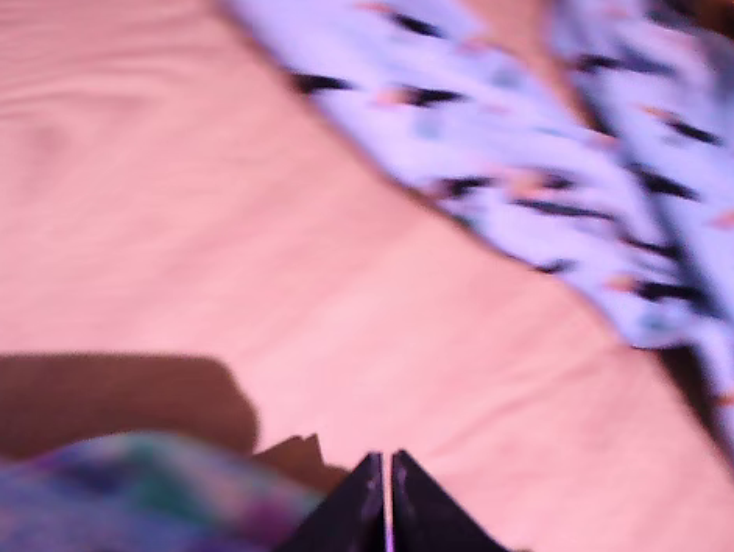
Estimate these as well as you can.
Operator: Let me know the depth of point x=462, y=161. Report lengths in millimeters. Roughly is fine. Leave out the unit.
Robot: 243
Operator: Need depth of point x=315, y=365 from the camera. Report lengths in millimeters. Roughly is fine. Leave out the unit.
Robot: 212
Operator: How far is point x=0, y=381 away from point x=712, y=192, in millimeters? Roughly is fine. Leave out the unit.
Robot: 222
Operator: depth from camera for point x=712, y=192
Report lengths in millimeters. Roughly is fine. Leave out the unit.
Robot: 231
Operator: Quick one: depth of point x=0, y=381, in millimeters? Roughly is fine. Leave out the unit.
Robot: 191
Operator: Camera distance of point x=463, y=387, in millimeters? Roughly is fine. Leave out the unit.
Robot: 219
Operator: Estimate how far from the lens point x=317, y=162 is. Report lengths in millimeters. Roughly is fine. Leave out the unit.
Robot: 244
